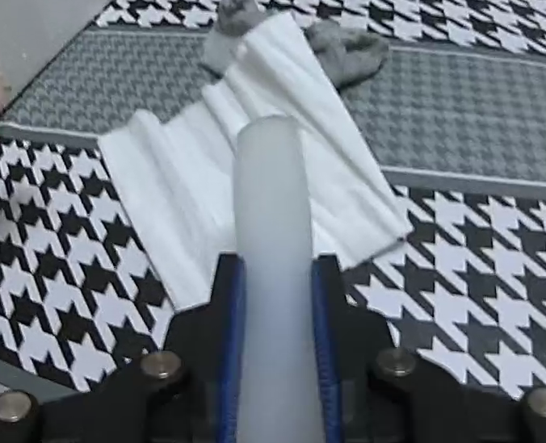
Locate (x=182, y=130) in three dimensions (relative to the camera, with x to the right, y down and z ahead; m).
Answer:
(-0.044, -0.044, 0.237)

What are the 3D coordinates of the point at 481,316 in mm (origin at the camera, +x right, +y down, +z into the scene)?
(75, 37, 168)

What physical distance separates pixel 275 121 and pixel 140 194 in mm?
83

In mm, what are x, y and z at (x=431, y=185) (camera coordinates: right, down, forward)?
(69, -14, 209)

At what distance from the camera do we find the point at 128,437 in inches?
2.67

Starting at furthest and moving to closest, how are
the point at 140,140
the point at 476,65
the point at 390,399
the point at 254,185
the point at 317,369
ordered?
the point at 476,65
the point at 140,140
the point at 254,185
the point at 317,369
the point at 390,399

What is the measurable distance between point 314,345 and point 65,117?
0.701 feet

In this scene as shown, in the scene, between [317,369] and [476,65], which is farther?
[476,65]

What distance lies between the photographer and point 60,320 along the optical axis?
0.178 metres

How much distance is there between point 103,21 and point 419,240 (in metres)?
0.277

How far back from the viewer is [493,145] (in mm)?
222

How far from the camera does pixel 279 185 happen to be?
5.57 inches

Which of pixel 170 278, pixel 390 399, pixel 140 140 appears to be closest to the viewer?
pixel 390 399

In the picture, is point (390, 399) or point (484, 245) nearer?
point (390, 399)

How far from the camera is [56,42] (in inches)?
11.60

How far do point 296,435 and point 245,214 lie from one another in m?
0.062

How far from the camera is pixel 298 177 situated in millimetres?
146

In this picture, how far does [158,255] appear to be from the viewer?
0.191m

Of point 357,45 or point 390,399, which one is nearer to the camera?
point 390,399

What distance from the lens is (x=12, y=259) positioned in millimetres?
197

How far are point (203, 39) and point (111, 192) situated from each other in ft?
0.443

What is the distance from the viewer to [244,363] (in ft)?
0.359

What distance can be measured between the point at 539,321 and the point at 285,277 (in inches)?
4.23
